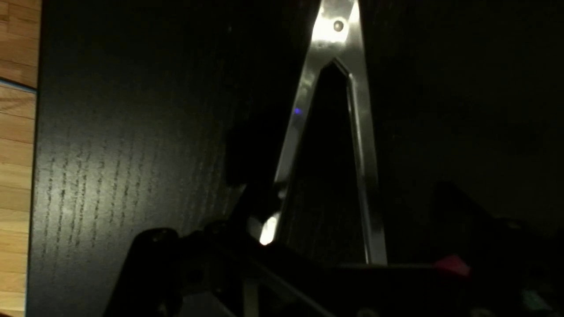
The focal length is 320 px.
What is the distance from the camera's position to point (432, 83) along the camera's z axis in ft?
0.551

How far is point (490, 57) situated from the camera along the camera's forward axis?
0.169 metres

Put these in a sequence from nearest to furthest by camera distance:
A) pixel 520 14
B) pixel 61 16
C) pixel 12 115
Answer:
pixel 61 16 < pixel 520 14 < pixel 12 115

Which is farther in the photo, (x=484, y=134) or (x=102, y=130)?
(x=484, y=134)

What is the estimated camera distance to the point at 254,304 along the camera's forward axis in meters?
0.099

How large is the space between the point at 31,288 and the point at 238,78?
15.0cm

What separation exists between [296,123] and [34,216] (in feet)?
0.440

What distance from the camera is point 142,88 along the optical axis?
0.482ft

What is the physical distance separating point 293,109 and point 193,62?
51mm

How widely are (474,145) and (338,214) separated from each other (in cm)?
8.6

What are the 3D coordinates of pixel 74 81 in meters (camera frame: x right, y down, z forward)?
(-0.092, -0.034, 0.142)

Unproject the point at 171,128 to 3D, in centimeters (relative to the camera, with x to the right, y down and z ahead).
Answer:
(-5.4, -1.5, 15.4)

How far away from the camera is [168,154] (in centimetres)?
15.7

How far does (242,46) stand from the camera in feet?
0.488

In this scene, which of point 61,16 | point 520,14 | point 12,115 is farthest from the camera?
point 12,115

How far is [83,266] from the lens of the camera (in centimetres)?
16.6

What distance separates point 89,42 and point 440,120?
0.174 m

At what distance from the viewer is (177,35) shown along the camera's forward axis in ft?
0.470

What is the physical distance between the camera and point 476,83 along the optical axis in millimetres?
172

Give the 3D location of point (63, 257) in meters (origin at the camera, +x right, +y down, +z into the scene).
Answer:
(-0.111, 0.050, 0.163)

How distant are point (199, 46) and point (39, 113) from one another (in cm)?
7.7

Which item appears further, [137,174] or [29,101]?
[29,101]
